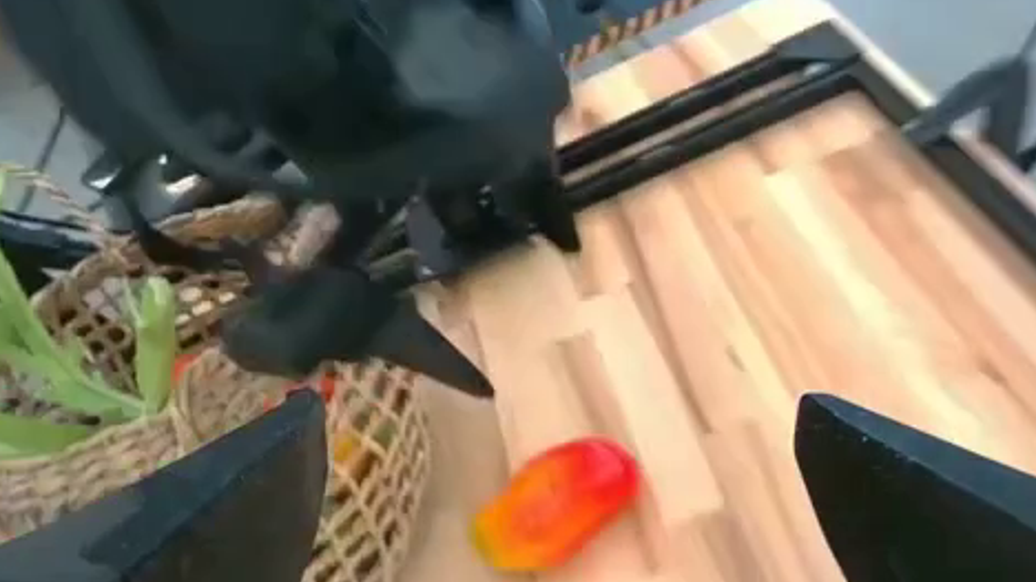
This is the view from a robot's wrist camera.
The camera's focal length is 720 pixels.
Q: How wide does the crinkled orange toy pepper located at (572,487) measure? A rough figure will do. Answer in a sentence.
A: The crinkled orange toy pepper located at (572,487) is approximately 60 millimeters in width.
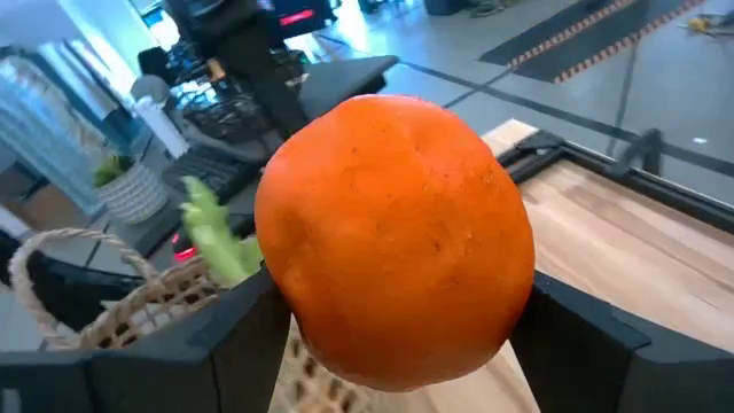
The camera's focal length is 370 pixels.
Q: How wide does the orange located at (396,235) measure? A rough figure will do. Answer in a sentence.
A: The orange located at (396,235) is approximately 58 millimeters in width.
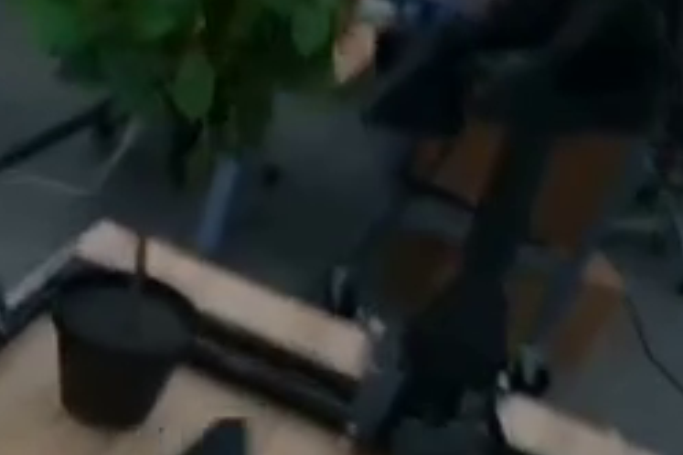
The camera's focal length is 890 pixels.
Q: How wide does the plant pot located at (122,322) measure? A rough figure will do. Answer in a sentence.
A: The plant pot located at (122,322) is approximately 101 millimeters in width.
